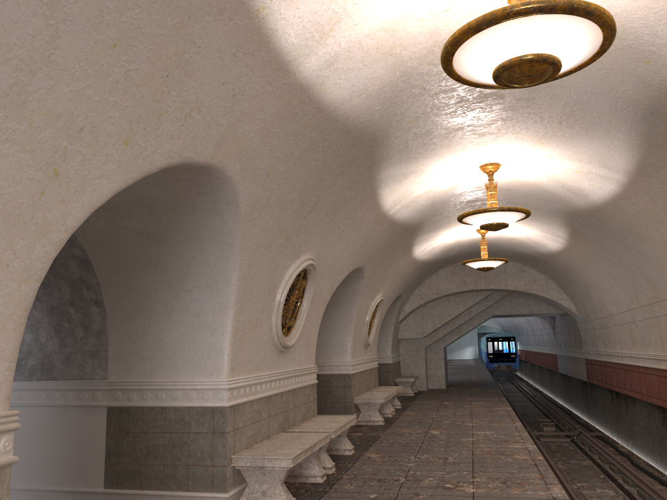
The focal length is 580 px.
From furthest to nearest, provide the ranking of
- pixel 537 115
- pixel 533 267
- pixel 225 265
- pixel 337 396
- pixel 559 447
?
pixel 533 267 → pixel 559 447 → pixel 337 396 → pixel 537 115 → pixel 225 265

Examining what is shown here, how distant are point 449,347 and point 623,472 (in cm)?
4345

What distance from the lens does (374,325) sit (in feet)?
44.0

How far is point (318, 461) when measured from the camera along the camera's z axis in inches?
276

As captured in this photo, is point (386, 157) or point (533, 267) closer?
point (386, 157)

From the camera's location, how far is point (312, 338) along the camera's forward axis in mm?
8498

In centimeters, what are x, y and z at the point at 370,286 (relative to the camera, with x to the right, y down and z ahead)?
(75, 73, 1159)

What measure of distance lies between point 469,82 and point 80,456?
5.04 meters

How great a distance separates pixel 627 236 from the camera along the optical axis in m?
9.17

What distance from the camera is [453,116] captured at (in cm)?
632

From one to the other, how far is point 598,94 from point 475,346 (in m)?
50.2

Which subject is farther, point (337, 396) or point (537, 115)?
point (337, 396)

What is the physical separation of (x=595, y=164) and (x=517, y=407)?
18.4 metres

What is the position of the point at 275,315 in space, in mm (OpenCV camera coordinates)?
(-664, 755, 6659)

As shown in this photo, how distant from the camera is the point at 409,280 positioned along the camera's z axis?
1538 centimetres

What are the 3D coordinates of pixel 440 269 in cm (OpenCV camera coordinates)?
(326, 61, 1760)

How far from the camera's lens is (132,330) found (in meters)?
5.81

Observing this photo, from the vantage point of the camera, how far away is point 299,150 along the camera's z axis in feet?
17.1

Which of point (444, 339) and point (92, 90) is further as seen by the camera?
point (444, 339)

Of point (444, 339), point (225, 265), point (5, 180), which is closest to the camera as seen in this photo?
point (5, 180)

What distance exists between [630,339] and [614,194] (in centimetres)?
534

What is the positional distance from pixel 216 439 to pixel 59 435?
1.71m

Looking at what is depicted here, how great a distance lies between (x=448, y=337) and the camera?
19.7 metres
